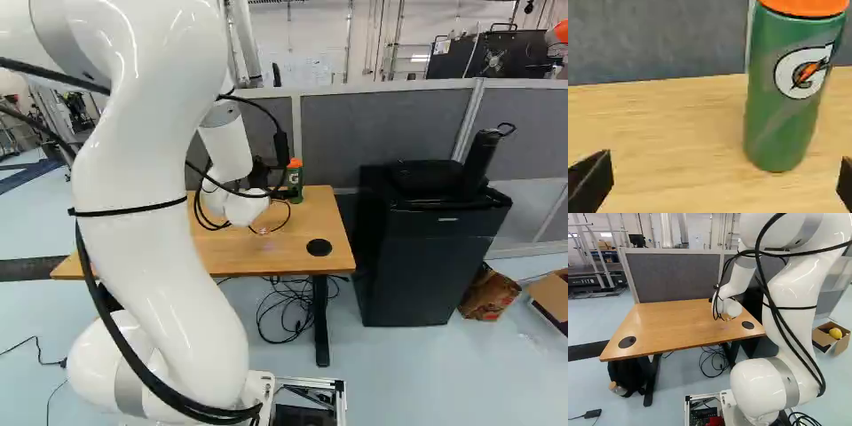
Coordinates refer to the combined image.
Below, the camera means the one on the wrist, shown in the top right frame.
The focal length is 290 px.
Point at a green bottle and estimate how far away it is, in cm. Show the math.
Location: (785, 89)
Endpoints: (751, 53), (830, 68)
Apparent span = √((830 − 751)² + (68 − 53)²) = 80 px
Actual span ≈ 6.7 cm
Distance = focal length × actual span / apparent span = 290 × 6.7 / 80 = 24.3 cm
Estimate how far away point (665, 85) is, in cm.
43.3
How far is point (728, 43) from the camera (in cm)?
45.5
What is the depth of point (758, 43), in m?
0.238
